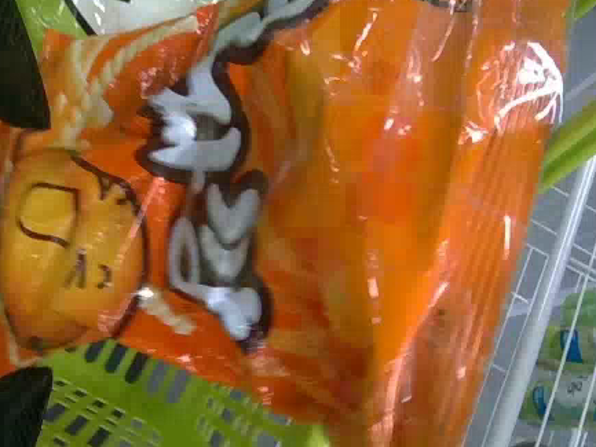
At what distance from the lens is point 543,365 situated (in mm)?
625

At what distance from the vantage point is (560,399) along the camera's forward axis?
0.582 m

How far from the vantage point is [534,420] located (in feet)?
1.967

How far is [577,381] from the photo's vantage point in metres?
0.573

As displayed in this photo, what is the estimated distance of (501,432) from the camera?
34.5 centimetres

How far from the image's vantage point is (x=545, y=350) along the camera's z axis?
63.5cm

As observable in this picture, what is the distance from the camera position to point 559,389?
0.588m
